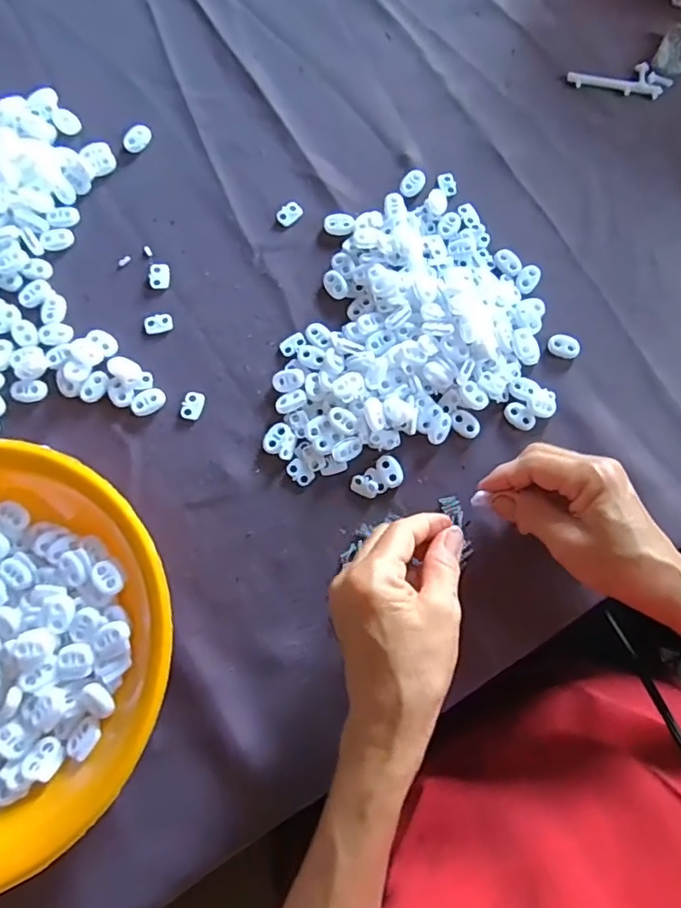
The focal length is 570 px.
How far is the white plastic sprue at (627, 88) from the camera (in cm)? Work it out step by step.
Endpoints: (568, 72), (671, 84)
Actual size ≈ 8.5 cm
Size in pixels = √((671 - 568)² + (84 - 72)²) = 104 px
Depth = focal length · actual size / size in pixels = 570 · 8.5 / 104 = 46.6 cm
